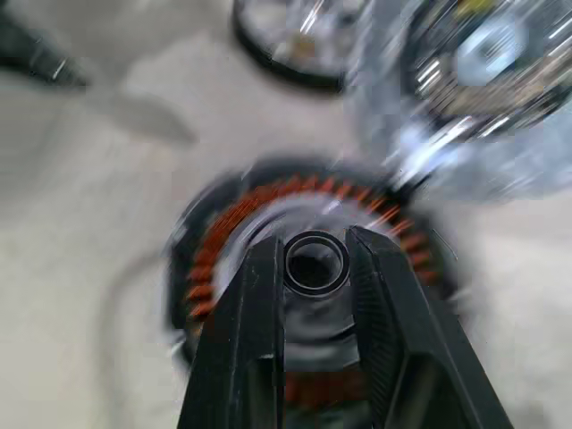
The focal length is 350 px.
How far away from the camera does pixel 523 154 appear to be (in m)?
0.103

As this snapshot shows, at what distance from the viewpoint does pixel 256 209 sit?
4.89 inches

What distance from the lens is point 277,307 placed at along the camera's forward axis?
6.5cm

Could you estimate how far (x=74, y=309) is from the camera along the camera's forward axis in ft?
0.425

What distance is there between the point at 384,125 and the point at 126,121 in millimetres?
132

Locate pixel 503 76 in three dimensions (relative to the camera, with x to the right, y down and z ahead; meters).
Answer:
(0.065, -0.040, 0.102)

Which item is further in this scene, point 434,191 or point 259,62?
point 259,62

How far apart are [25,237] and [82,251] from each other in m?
0.028

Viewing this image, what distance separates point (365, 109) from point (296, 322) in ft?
0.247

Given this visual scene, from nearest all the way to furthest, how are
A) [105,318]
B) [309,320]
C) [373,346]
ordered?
1. [373,346]
2. [309,320]
3. [105,318]

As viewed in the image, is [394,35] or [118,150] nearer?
[394,35]

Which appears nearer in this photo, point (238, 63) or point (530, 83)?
point (530, 83)

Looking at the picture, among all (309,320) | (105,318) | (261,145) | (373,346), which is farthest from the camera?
(261,145)

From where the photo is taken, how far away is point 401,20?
4.40 inches

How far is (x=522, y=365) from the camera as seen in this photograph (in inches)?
4.51

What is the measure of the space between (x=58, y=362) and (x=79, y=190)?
0.075 meters

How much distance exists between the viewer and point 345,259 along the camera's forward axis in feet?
0.326

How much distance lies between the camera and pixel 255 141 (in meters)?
0.172

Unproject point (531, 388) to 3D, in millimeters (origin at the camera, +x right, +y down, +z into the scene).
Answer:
(80, 56, 111)

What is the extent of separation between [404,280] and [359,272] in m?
0.014

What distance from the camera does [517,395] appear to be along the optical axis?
4.33 inches

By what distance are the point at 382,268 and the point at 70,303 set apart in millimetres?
119

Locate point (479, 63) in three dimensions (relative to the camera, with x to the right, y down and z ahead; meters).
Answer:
(0.059, -0.045, 0.103)
